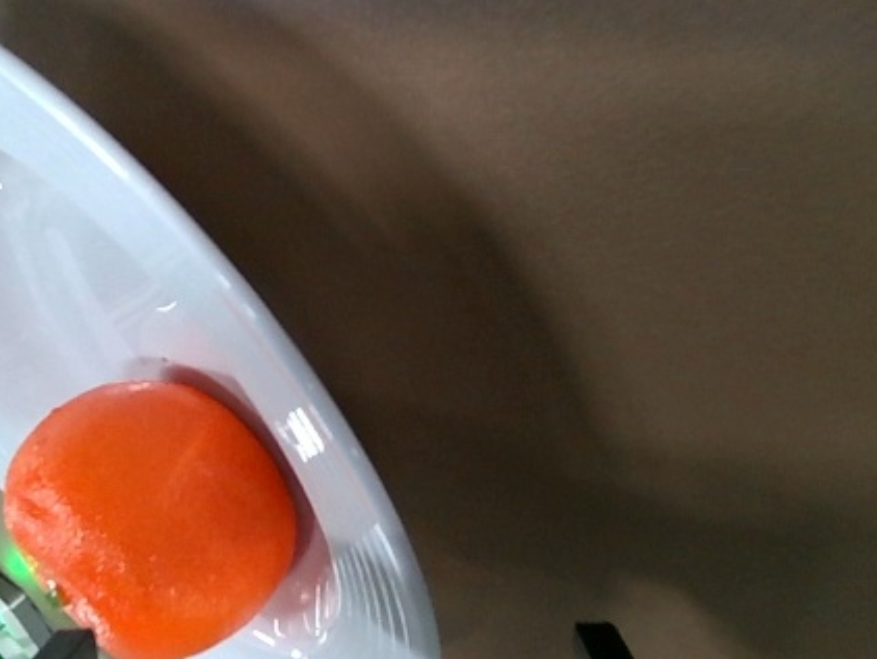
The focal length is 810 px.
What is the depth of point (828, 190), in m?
0.090
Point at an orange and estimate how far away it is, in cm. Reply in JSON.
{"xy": [148, 502], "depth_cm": 17.6}
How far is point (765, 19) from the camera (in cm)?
8.4
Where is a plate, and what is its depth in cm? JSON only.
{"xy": [28, 273], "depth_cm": 21.9}
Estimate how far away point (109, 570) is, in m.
0.175
